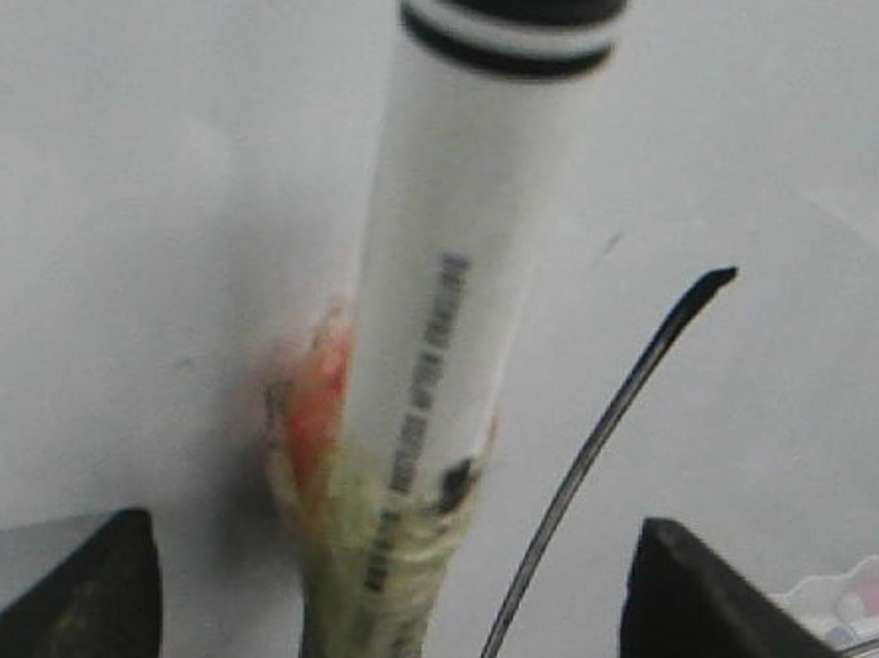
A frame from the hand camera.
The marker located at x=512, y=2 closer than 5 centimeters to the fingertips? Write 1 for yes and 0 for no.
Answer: 0
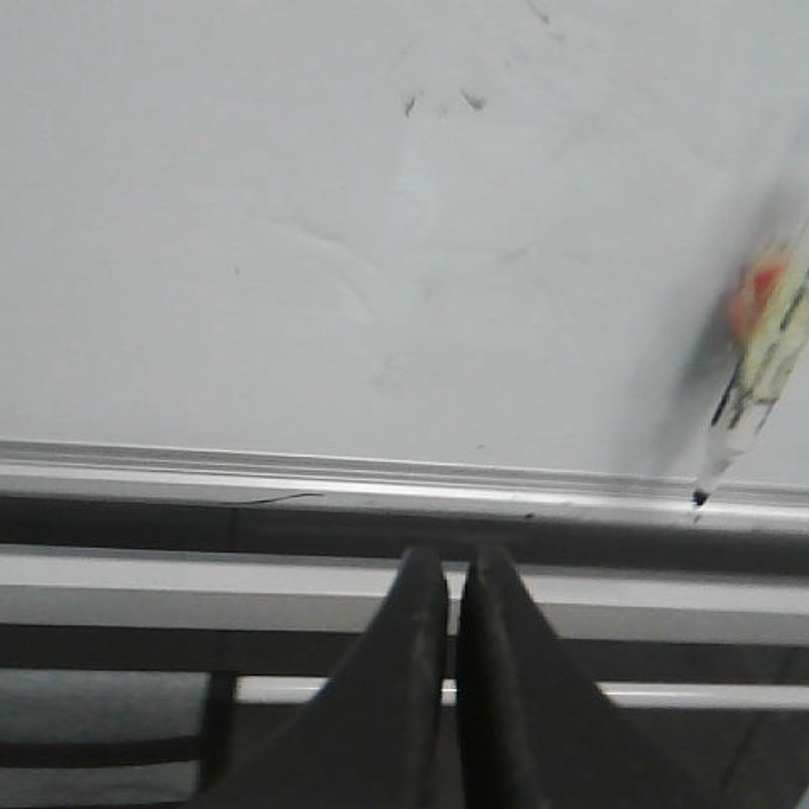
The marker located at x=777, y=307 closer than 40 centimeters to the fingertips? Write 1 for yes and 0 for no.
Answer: 1
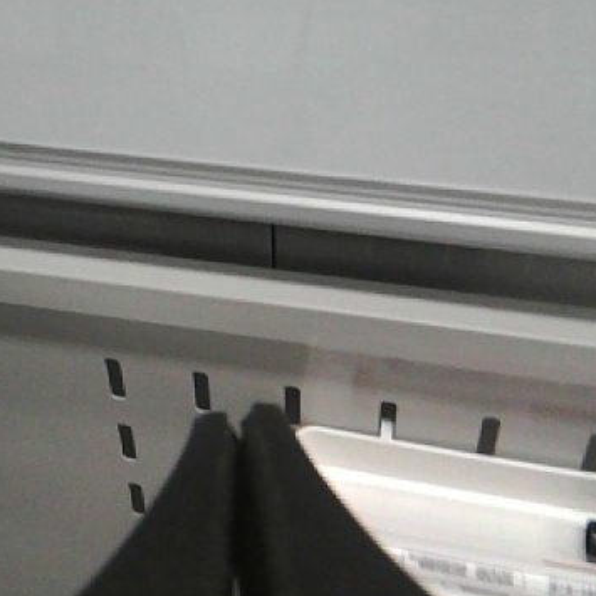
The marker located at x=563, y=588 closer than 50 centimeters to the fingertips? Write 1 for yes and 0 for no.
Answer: 1
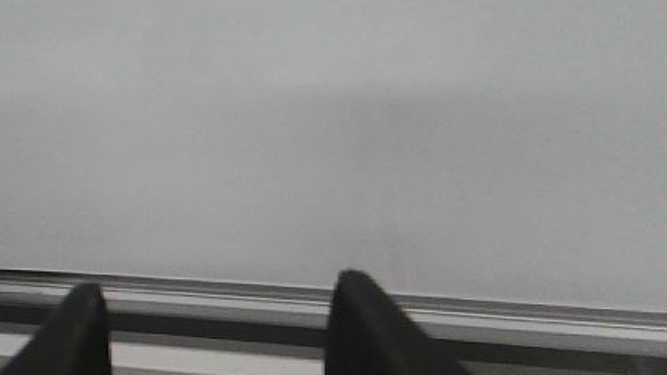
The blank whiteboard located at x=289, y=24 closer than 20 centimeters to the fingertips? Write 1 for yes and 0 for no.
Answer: 1
